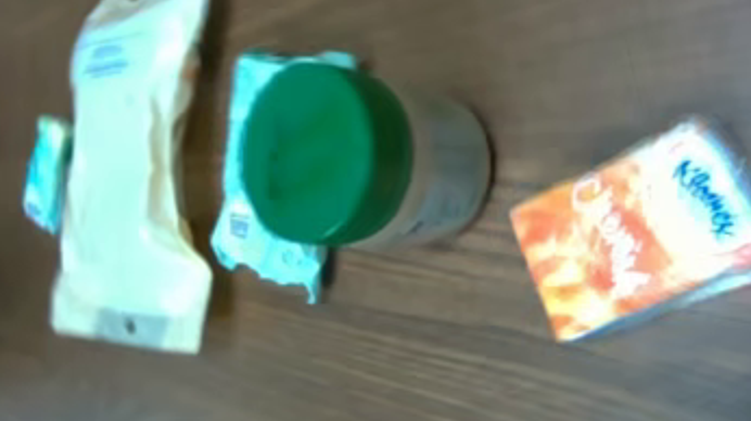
Before I do anything, I need to know how wide the green-lidded jar is. Report lengths in millimeters.
=> The green-lidded jar is approximately 59 millimeters in width.
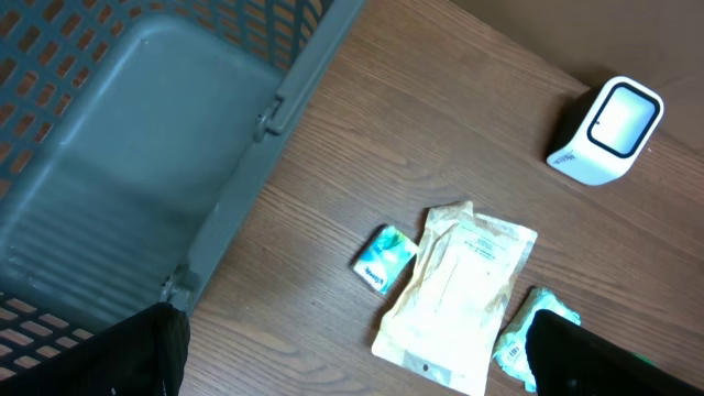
Before I do anything, I need to know how wide the small teal packet at 389,252 is. Report lengths in millimeters.
=> The small teal packet at 389,252 is approximately 51 millimeters in width.
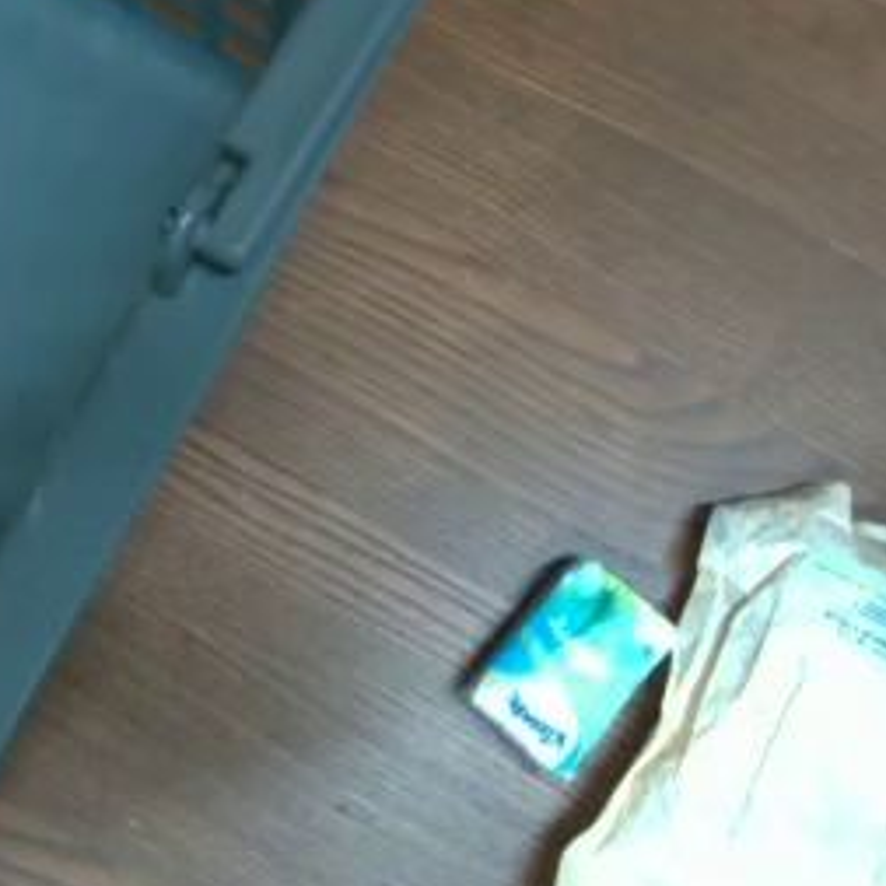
Before I do anything, I need to know how wide the pale green packet at 586,646 is. Report lengths in millimeters.
=> The pale green packet at 586,646 is approximately 51 millimeters in width.
